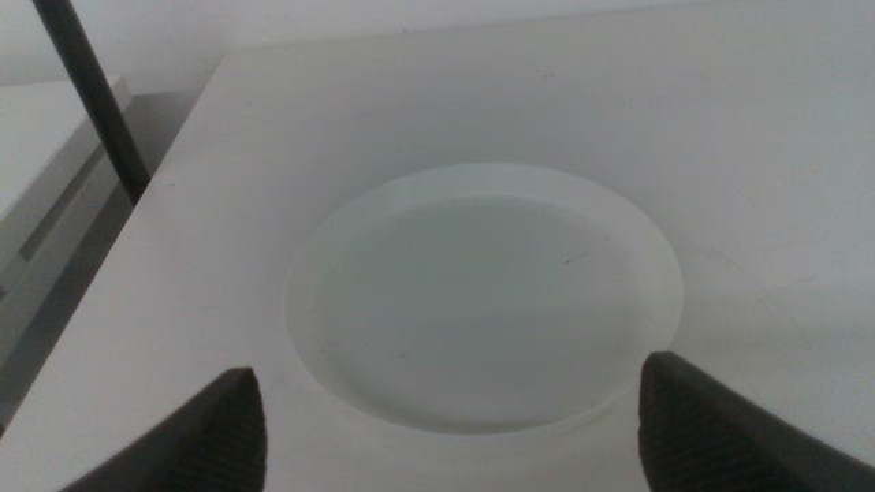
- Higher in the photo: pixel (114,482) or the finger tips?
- the finger tips
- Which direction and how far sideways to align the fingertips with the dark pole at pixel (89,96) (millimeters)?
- left 219 mm
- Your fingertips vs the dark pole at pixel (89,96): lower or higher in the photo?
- lower
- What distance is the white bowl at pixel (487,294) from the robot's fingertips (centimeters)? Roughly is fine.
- around 19 cm
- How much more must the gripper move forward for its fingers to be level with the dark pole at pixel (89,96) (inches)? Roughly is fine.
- around 12 in
